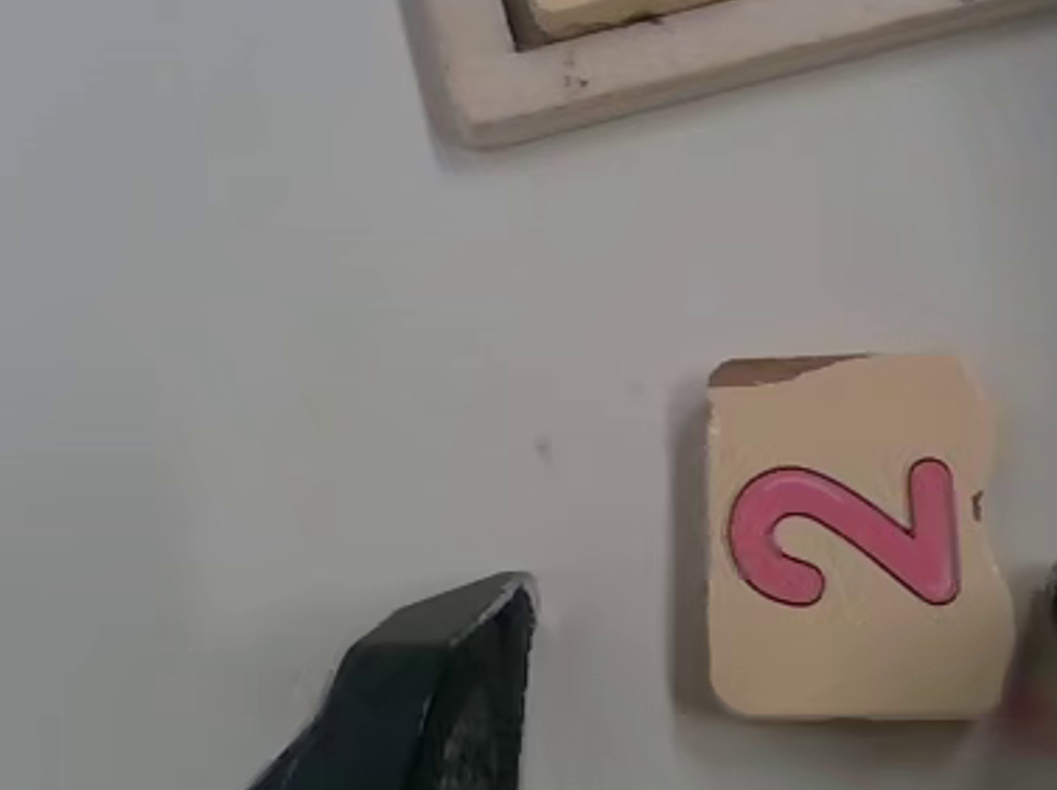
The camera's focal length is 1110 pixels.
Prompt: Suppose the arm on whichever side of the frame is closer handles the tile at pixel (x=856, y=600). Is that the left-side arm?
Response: no

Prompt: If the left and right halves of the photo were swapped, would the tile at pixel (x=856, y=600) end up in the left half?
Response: yes

